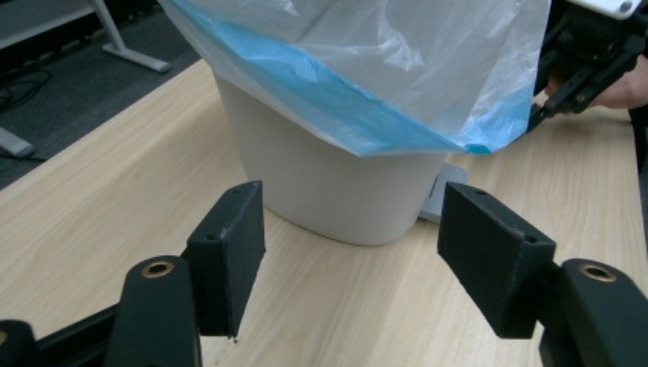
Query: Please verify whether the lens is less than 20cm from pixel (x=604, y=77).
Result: No.
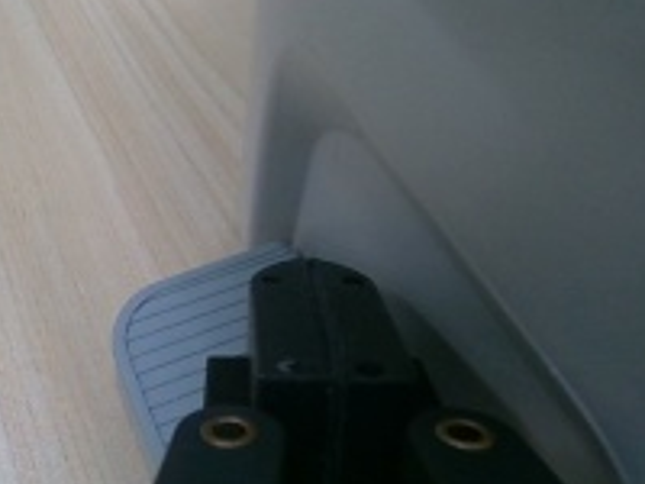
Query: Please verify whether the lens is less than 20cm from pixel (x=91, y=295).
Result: Yes.
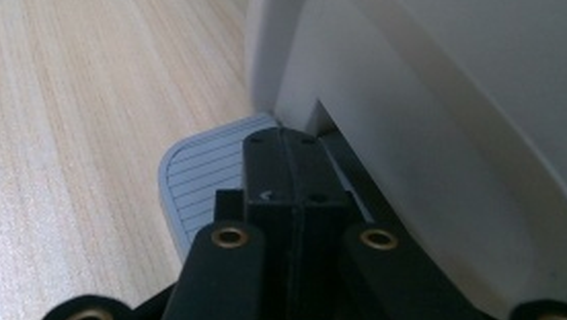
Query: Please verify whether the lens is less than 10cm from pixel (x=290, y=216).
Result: Yes.
